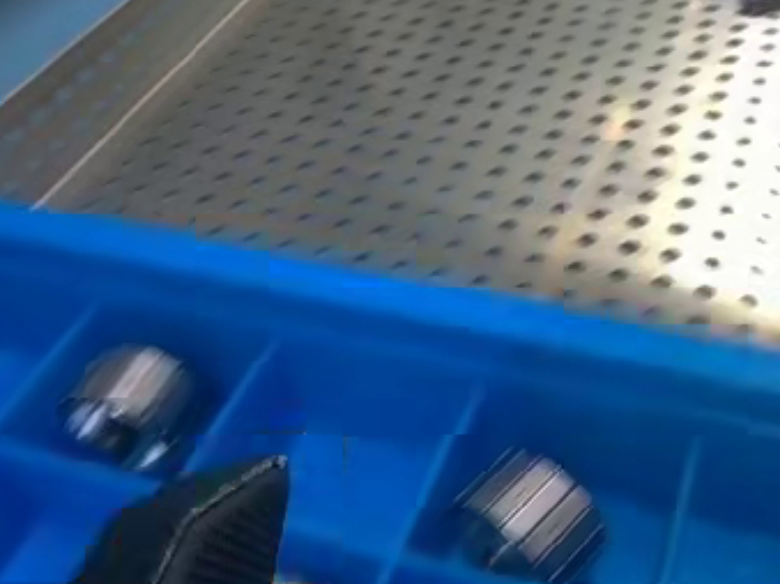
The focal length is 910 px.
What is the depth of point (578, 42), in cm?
41.3
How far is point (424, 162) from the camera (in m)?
0.364
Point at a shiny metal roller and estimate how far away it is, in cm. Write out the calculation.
Pixel: (130, 403)
Endpoints: (101, 451), (167, 352)
Apparent span = sqrt((167 - 101)^2 + (451 - 352)^2) = 119 px
True span: about 3.2 cm
Depth = focal length * true span / apparent span = 910 * 3.2 / 119 = 24.5 cm
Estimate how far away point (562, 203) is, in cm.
34.0
